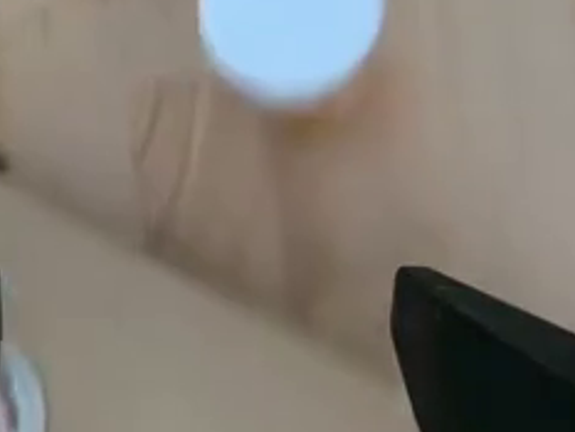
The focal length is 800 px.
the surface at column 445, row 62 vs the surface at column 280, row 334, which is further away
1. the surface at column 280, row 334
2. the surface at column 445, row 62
2. the surface at column 445, row 62
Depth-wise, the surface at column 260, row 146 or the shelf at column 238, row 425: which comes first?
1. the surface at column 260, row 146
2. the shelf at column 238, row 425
2. the shelf at column 238, row 425
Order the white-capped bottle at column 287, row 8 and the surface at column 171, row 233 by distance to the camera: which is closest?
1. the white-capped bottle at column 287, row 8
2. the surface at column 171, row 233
1. the white-capped bottle at column 287, row 8
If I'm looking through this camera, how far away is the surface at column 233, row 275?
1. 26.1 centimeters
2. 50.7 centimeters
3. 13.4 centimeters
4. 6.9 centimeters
1. 26.1 centimeters
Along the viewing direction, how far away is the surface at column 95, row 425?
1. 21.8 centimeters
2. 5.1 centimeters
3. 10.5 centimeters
1. 21.8 centimeters
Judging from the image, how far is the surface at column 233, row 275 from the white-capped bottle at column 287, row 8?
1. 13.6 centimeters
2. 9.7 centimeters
2. 9.7 centimeters
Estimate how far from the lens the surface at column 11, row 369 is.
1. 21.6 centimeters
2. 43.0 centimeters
1. 21.6 centimeters
